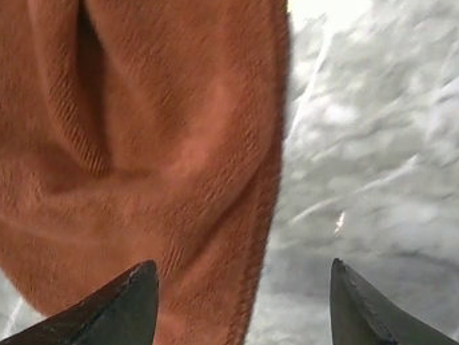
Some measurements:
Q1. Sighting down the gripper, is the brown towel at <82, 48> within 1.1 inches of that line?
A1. nope

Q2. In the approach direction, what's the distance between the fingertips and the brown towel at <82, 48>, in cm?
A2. approximately 8 centimetres

